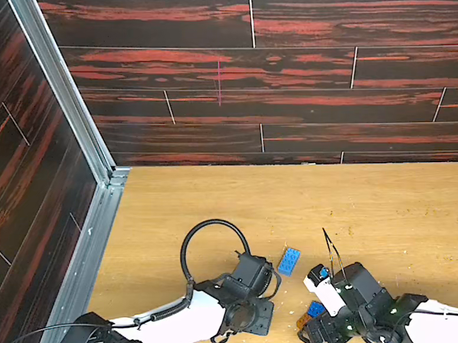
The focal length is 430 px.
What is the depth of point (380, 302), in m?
0.700
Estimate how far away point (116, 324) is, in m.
0.501
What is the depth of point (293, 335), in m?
0.924
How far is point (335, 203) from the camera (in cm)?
116.0
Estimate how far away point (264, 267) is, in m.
0.748
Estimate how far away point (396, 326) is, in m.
0.631
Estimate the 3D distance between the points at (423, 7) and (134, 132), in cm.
78.4
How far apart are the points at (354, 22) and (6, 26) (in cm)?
69.5
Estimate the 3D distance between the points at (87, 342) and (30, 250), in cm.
57.4
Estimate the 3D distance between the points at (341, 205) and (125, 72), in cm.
61.7
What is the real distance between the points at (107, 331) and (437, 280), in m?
0.768
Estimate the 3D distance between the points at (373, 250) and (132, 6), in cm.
75.8
